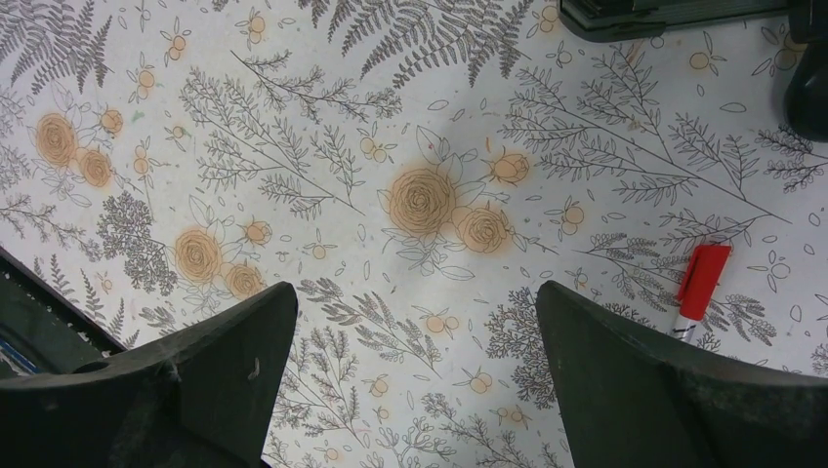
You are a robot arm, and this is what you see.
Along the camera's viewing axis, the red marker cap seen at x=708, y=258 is 0.22 meters out.
